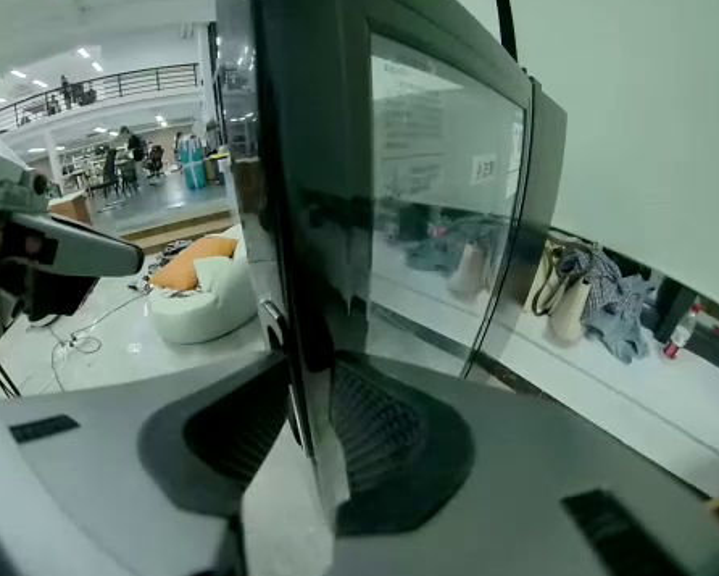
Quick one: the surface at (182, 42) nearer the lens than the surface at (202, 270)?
no
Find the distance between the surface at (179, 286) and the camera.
It's 1.10 metres away.
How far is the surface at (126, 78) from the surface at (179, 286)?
It's about 7.78 metres.
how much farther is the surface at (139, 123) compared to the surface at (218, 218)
1.40 metres farther.
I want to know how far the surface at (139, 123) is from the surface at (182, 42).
About 2.72 metres.
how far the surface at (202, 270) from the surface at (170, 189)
Roughly 3.71 metres in a straight line.
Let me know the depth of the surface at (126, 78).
Its depth is about 3.01 metres.
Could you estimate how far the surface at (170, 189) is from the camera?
Close to 3.26 metres.
